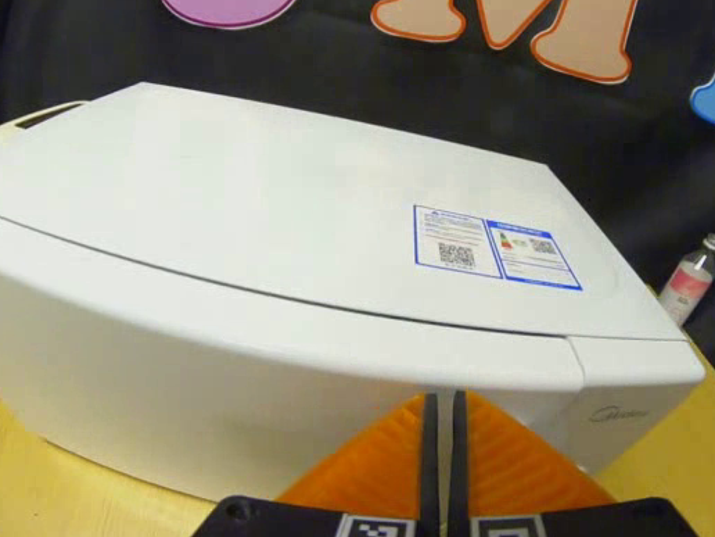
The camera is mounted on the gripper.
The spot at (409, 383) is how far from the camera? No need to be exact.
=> In camera coordinates, the spot at (409, 383) has a depth of 15 cm.
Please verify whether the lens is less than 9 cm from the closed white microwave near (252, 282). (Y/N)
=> N
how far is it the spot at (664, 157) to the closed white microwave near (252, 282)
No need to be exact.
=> distance from the spot at (664, 157) to the closed white microwave near (252, 282) is roughly 68 cm
